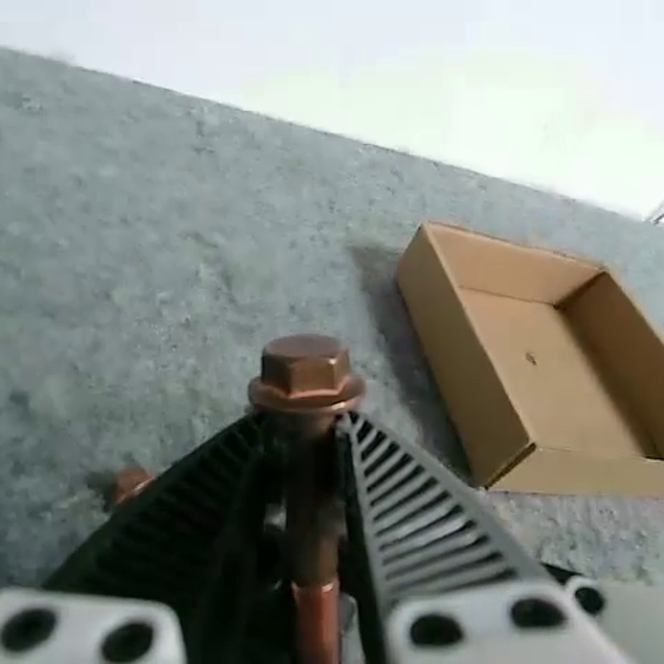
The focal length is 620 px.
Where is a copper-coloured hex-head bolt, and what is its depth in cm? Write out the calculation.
Pixel: (307, 379)
Opposite edges: (260, 374), (353, 374)
Apparent span = 353 - 260 = 93 px
Physical span ~ 1.8 cm
Distance = focal length * physical span / apparent span = 620 * 1.8 / 93 = 12.0 cm
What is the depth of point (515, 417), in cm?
27.6
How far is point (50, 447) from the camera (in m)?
0.218
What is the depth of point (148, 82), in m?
0.424
